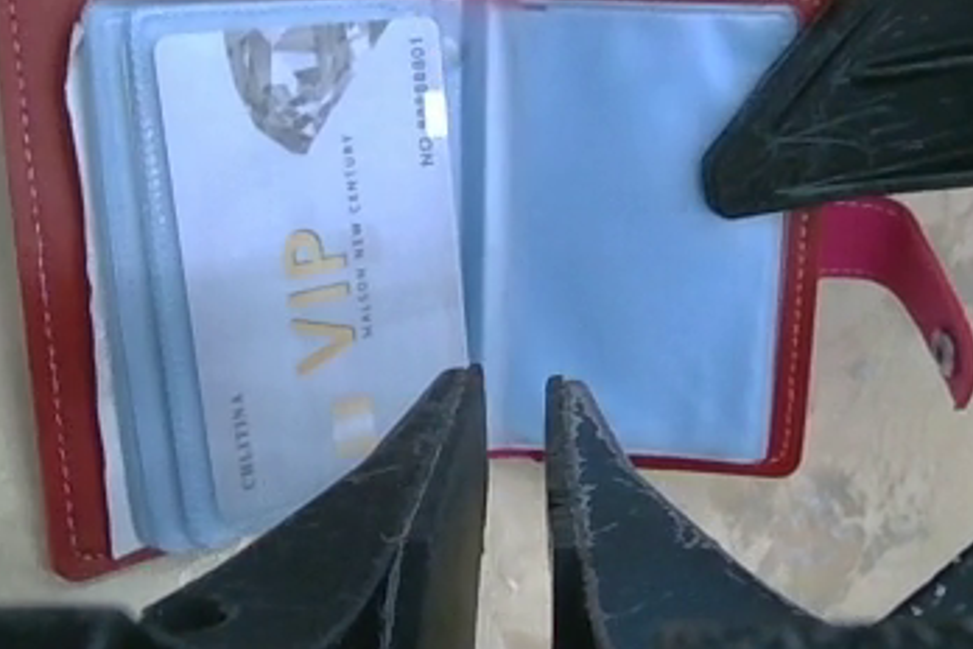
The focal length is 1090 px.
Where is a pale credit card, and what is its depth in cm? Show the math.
Position in the image: (303, 130)
Opposite edges: (187, 285), (457, 256)
Span in pixels = sqrt((457 - 187)^2 + (285 - 256)^2) = 272 px
Physical span ≈ 5.2 cm
Depth = focal length * physical span / span in pixels = 1090 * 5.2 / 272 = 20.8 cm
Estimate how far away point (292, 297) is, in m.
0.195
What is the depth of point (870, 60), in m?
0.199
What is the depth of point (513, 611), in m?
0.241
